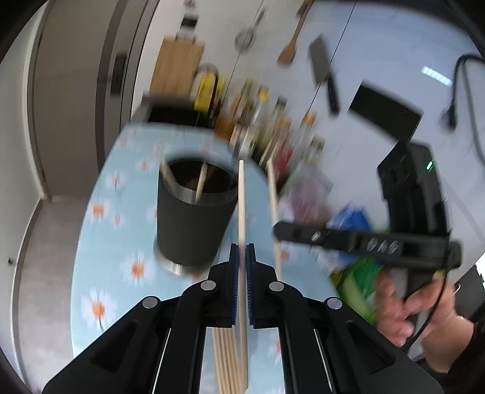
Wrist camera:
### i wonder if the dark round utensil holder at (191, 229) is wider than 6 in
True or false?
false

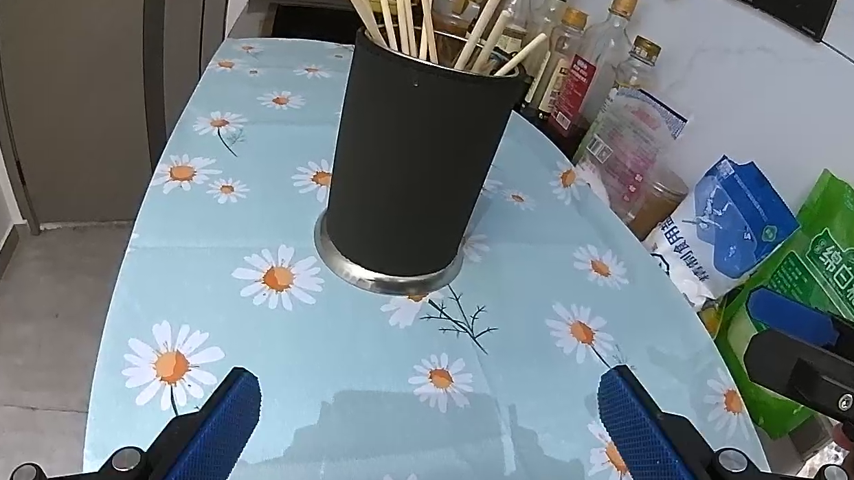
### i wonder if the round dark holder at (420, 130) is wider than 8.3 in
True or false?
false

